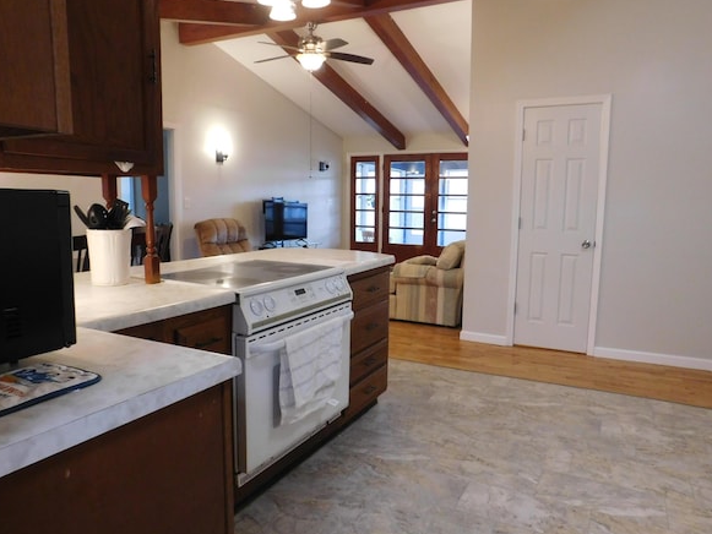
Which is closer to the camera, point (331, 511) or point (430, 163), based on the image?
point (331, 511)

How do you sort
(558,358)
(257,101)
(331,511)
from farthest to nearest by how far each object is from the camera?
1. (257,101)
2. (558,358)
3. (331,511)

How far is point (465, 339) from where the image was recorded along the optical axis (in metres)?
4.82

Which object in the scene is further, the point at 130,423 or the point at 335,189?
the point at 335,189

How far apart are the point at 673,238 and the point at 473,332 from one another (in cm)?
178

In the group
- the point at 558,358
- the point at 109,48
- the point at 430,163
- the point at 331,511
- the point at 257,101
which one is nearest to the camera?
the point at 109,48

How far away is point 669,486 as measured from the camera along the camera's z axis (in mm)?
2366

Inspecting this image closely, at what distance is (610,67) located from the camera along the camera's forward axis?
4.11m

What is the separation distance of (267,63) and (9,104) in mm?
7089

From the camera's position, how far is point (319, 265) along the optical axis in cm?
276

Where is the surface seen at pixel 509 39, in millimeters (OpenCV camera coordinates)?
(1287, -1910, 4425)

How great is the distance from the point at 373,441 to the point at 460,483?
559 mm

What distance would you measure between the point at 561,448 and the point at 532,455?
7.4 inches

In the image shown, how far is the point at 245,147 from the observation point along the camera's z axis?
7583 mm

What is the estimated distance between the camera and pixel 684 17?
3856mm

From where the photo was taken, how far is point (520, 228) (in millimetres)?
4552

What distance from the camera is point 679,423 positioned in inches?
120

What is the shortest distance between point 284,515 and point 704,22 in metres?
4.29

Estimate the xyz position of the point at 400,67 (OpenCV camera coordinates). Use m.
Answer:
(0.60, -2.70, 7.16)

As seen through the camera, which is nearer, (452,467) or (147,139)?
(147,139)

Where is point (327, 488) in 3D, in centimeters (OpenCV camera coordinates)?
(-13, 98, 234)

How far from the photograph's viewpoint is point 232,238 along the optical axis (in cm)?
696

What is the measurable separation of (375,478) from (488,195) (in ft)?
9.66
